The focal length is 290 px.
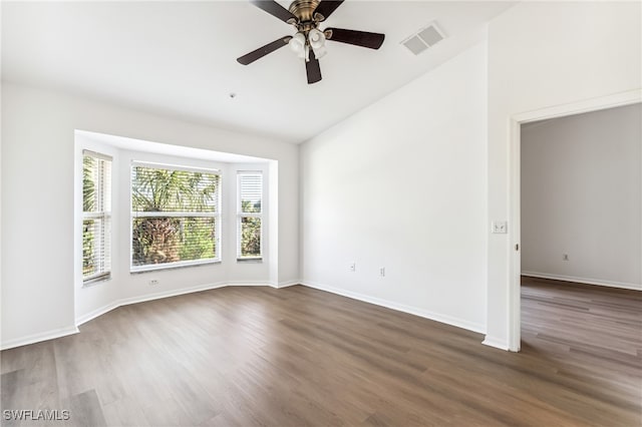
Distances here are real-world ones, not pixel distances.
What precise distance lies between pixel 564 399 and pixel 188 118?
480cm

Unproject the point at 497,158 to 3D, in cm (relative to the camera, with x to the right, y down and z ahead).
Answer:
(176, -55, 287)

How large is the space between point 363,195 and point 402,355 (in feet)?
7.70

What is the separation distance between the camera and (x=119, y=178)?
164 inches

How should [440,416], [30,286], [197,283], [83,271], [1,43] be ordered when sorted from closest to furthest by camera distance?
[440,416], [1,43], [30,286], [83,271], [197,283]

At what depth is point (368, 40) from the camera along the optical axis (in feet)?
7.43

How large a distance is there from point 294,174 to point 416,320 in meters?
3.24

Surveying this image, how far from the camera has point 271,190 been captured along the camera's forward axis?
532 centimetres

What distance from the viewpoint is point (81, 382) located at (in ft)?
7.25

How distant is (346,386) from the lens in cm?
216

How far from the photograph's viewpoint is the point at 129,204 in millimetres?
4266

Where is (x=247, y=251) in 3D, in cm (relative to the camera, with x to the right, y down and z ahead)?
(-139, 71, 538)

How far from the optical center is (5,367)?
8.01 feet

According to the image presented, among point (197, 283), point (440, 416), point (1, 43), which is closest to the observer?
point (440, 416)

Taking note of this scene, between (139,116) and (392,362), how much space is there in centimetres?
401

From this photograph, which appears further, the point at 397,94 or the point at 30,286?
the point at 397,94

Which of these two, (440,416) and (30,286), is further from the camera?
(30,286)

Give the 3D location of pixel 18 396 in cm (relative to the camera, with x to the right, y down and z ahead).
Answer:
(-216, 131, 204)

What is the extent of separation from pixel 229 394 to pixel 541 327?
3398mm

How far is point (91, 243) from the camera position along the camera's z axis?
3746mm

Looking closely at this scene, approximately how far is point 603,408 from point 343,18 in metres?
3.59

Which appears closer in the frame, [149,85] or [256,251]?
[149,85]

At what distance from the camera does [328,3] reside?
1944 mm
